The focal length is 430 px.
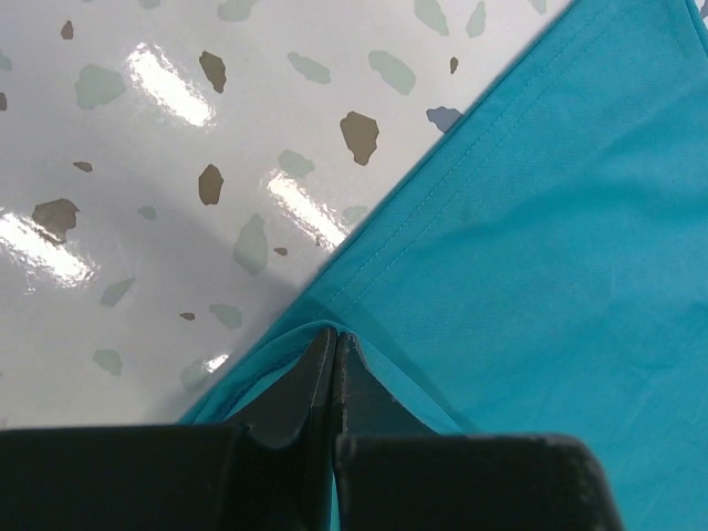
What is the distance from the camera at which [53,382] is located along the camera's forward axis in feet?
0.491

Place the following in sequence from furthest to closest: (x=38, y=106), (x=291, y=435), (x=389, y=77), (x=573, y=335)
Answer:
(x=573, y=335), (x=389, y=77), (x=38, y=106), (x=291, y=435)

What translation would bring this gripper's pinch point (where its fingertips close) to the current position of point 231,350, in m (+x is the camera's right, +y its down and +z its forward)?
(-0.042, 0.007, 0.020)

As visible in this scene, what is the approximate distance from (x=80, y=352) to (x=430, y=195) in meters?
0.144

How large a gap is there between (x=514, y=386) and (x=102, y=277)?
18.9 centimetres

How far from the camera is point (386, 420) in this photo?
0.076 m

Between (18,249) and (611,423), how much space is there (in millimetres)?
296

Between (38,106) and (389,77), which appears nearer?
(38,106)

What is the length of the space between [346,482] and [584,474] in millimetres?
18

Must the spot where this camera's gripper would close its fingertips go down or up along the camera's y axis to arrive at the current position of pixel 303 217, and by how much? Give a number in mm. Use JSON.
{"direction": "up", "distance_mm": 44}

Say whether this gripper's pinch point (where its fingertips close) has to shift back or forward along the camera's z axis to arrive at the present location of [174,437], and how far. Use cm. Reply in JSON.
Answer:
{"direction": "back", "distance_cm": 11.5}

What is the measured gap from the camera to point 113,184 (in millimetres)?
142

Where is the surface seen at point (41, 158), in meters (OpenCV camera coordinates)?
(-0.100, -0.035, 0.134)

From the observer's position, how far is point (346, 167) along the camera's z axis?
0.545 ft

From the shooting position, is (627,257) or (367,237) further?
(627,257)

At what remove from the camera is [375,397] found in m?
0.088

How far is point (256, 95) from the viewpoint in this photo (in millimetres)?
150

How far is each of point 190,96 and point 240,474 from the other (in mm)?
138

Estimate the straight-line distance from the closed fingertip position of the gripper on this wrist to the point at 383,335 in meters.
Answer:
0.042

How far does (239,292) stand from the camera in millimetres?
164

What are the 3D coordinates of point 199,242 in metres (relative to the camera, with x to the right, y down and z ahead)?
(-0.058, -0.009, 0.155)

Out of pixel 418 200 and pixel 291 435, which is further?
pixel 418 200

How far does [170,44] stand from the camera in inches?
5.44

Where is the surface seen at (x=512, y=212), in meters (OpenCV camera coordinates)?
(0.068, -0.025, 0.194)

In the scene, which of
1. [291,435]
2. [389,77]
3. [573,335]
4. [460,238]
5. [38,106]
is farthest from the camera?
[573,335]

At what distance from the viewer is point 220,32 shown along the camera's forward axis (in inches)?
5.58

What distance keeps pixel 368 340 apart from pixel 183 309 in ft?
0.247
